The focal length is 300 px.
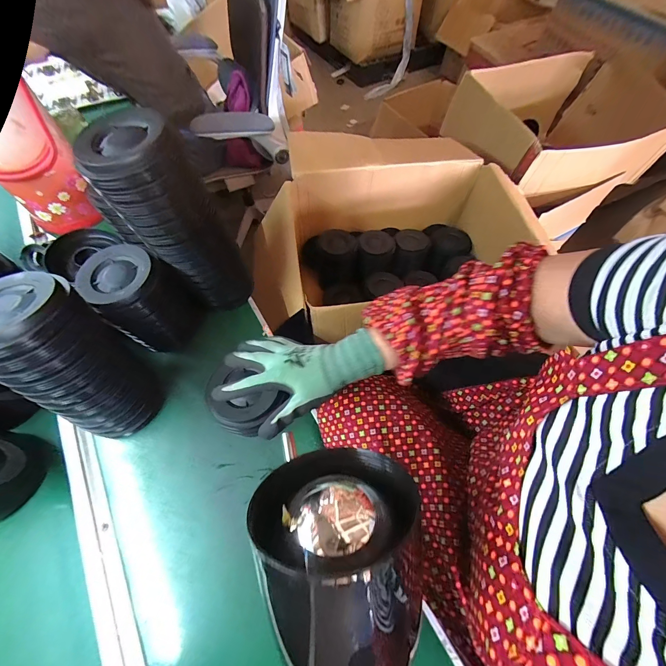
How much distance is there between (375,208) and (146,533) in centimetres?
101.9

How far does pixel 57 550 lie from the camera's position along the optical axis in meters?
0.443

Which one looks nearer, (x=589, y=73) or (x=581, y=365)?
(x=581, y=365)

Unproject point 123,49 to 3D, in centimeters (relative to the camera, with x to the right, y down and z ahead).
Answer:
(-57.4, -77.7, 83.1)

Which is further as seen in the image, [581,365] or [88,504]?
[88,504]

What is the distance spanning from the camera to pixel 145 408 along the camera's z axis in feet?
1.655

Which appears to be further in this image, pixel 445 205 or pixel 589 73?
pixel 589 73

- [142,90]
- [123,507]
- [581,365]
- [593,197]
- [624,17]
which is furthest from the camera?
[624,17]

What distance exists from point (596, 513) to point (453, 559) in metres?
0.181

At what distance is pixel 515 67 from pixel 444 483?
1.490m

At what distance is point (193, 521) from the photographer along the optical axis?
1.456 ft

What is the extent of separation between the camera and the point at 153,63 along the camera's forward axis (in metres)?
0.895

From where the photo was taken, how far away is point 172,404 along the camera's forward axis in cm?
52.7

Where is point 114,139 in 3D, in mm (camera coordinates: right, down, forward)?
(-264, -234, 366)

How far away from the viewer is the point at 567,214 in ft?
3.720

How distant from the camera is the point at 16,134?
0.537 metres

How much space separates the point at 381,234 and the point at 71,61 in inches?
38.72

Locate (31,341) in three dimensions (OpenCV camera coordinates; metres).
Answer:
(-0.343, 0.010, 0.345)

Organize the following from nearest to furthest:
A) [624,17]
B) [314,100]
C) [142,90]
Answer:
[142,90] → [624,17] → [314,100]

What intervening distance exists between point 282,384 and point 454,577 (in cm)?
27.9

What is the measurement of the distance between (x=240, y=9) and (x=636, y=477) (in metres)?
1.576

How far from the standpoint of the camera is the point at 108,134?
0.367 m

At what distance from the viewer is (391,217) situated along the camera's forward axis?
1.073m
